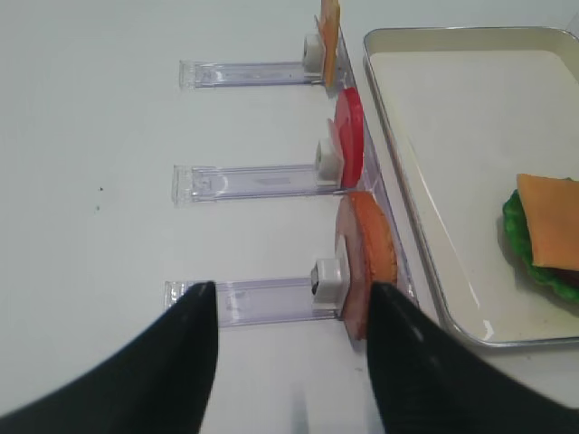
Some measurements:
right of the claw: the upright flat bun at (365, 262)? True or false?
true
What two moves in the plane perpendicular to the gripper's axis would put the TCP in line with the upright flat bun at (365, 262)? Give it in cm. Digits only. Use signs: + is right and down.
[4.5, 6.2]
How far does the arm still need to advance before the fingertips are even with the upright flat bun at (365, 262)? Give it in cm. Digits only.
12.7
